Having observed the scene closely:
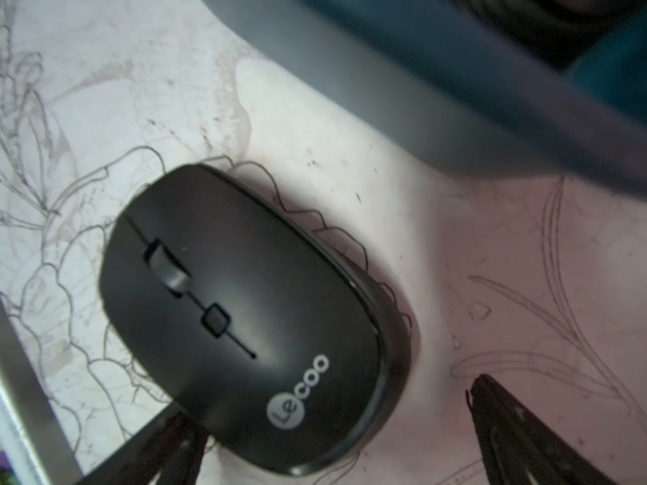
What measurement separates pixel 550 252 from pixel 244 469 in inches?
5.25

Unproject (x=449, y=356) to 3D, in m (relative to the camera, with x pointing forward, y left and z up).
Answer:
(0.097, -0.046, -0.039)

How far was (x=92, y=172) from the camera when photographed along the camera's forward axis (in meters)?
0.10

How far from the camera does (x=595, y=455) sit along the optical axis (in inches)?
3.88

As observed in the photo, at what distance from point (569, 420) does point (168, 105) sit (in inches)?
7.05

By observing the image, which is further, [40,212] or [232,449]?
[40,212]

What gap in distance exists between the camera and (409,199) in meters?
0.09

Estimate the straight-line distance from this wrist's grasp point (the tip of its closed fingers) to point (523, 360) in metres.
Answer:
0.07

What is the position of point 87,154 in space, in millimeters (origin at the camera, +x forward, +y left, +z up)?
(96, 78, 27)

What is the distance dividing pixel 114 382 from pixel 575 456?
13.8 centimetres

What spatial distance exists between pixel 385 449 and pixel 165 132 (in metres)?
0.13

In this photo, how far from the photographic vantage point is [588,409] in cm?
9.7

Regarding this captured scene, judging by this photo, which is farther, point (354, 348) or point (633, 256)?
point (633, 256)

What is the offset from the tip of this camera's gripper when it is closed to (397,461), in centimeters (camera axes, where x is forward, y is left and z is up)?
(0.6, -2.0, -2.7)

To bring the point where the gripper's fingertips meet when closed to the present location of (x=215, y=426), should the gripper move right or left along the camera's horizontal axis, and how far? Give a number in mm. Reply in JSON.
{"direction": "left", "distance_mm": 34}

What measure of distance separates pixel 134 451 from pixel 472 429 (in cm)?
10.7

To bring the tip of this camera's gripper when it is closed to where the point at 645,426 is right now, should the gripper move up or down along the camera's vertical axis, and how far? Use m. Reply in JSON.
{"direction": "down", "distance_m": 0.017}

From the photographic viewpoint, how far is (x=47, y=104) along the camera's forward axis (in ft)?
0.31

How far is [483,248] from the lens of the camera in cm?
9.3

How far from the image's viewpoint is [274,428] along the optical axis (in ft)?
0.22

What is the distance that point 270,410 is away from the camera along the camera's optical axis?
6.8cm

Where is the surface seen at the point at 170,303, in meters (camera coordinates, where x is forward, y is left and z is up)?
(0.071, 0.038, -0.014)

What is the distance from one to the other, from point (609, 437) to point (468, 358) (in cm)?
6.5

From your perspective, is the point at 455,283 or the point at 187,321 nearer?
the point at 187,321

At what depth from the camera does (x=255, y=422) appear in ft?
0.23
